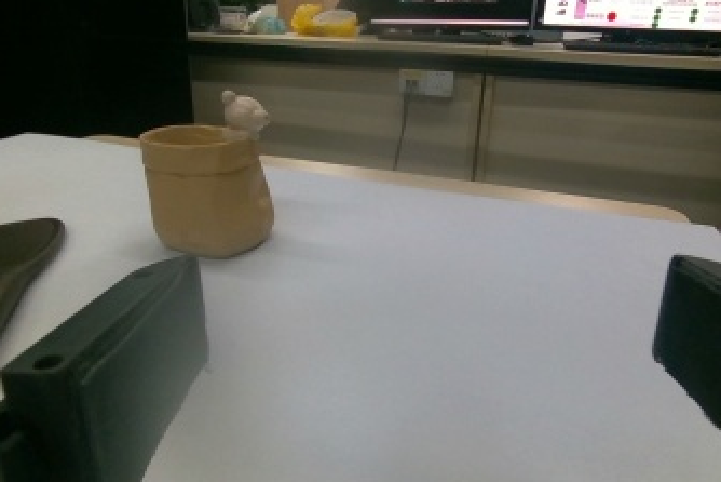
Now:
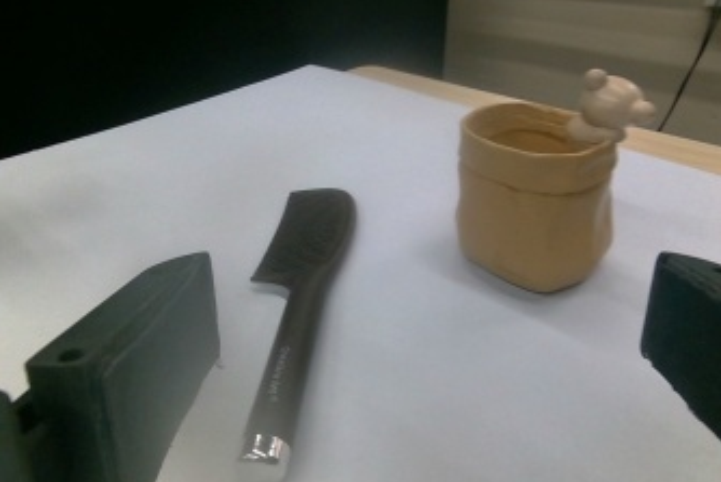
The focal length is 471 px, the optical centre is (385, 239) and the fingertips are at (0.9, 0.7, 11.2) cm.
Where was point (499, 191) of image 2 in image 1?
[172, 180]
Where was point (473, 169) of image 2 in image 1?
[152, 169]
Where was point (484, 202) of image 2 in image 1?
[164, 192]
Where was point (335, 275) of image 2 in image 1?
[38, 274]
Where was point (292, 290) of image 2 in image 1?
out of view
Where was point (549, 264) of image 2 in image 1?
[220, 231]
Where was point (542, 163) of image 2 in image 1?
[196, 152]
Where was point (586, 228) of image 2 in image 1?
[243, 201]
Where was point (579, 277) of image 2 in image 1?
[253, 244]
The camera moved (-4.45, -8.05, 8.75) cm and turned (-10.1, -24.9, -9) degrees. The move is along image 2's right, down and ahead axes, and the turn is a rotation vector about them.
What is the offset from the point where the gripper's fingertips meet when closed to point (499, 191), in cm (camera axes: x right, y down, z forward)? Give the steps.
In image 1: (172, 180)
Lens distortion: small
Without the rotation = (172, 180) rotated by (10.1, 24.9, 9) degrees = (403, 85)
Disparity in y = 85 - 191 = -106 px
Pixels from centre = 85 - 239 = -154 px
Depth = (focal length * move down - pixels from centre * move ahead) / disparity = (471 * (-8.05) - (-154) * 8.75) / (-106) = (-3791.55 - (-1347.5)) / (-106) = -2444.05 / (-106) = 23.1 cm
Right of the camera = (x - centre x) * depth / focal length = (499 - 385) * 23.1 / 471 = 5.6 cm
Down from the camera = (y - centre y) * depth / focal length = (191 - 239) * 23.1 / 471 = -2.4 cm
From the fingertips = (right, down, depth) - fingertips = (5.6, -2.4, 23.1) - (0.9, 0.7, 11.2) = (4.7, -3.1, 11.9) cm
Between the fingers? no
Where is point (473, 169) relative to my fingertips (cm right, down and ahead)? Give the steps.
In image 1: (152, 169)
Lens distortion: small
Without the rotation = (152, 169) rotated by (10.1, 24.9, 9) degrees = (387, 73)
Disparity in y = 73 - 169 = -96 px
Pixels from centre = 73 - 239 = -166 px
Depth = (focal length * move down - pixels from centre * move ahead) / disparity = (471 * (-8.05) - (-166) * 8.75) / (-96) = (-3791.55 - (-1452.5)) / (-96) = -2339.05 / (-96) = 24.4 cm
Right of the camera = (x - centre x) * depth / focal length = (473 - 385) * 24.4 / 471 = 4.6 cm
Down from the camera = (y - centre y) * depth / focal length = (169 - 239) * 24.4 / 471 = -3.6 cm
From the fingertips = (right, down, depth) - fingertips = (4.6, -3.6, 24.4) - (0.9, 0.7, 11.2) = (3.7, -4.3, 13.2) cm
Between the fingers? no
